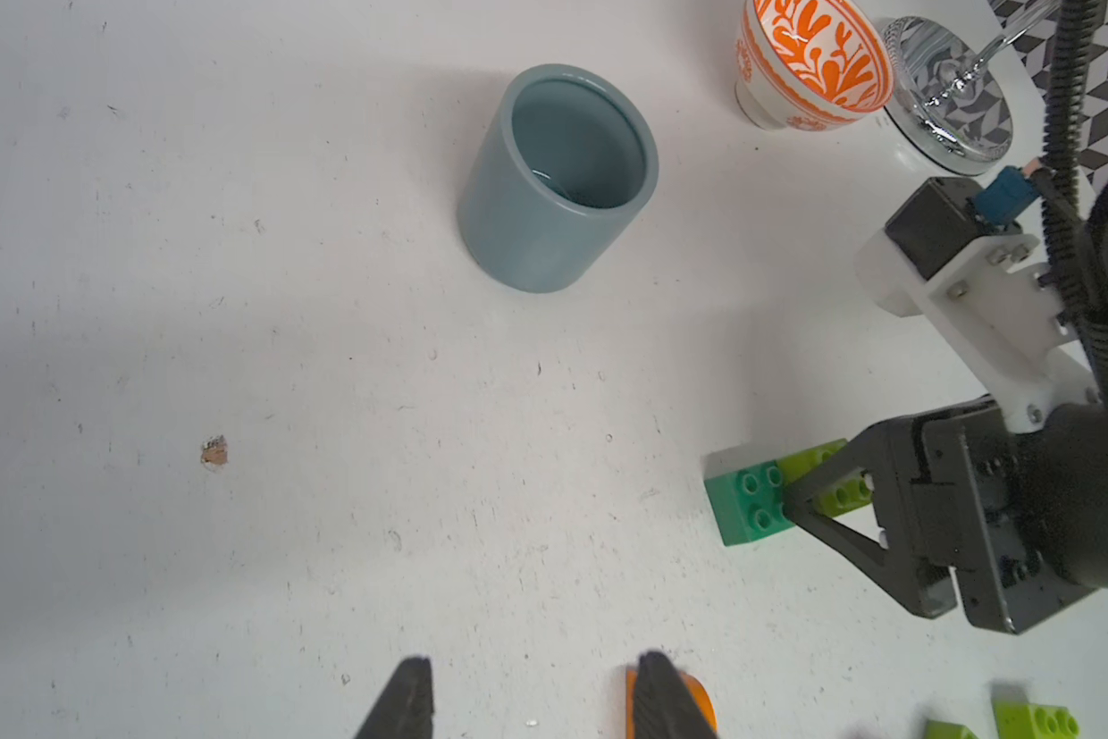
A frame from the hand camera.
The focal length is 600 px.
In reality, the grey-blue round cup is 7.1 cm wide.
